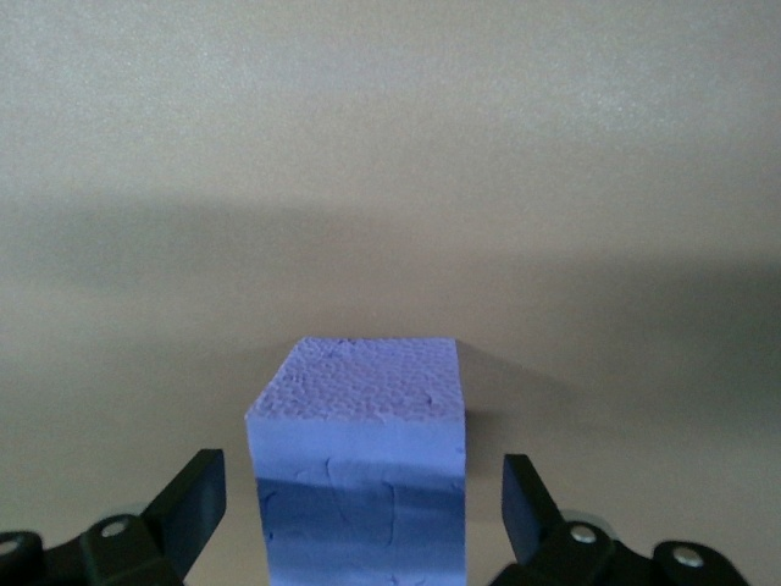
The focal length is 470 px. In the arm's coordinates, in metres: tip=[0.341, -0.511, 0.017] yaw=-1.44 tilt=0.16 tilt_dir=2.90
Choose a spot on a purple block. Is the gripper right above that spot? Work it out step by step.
Purple block: at (359, 471)
Where the gripper would land: (364, 477)
Error right in the image ≈ 0.004 m
Error up in the image ≈ 0.027 m
Image right, in the arm's axes = (cos(yaw), sin(yaw)) = (cos(-1.44), sin(-1.44)) = (0.130, -0.991)
Image up, in the arm's axes = (-sin(yaw), cos(yaw)) = (0.991, 0.130)
Move = error right × image right + error up × image up = 0.004 × (0.130, -0.991) + 0.027 × (0.991, 0.130) = (0.027, 0.000) m
New position = tip + move = (0.341, -0.511) + (0.027, 0.000) = (0.368, -0.511) m
Distance to move = √(0.027² + 0.000²) = 0.027 m
Lined up (within 0.02 m)? 0.027 ≥ 0.02, so no
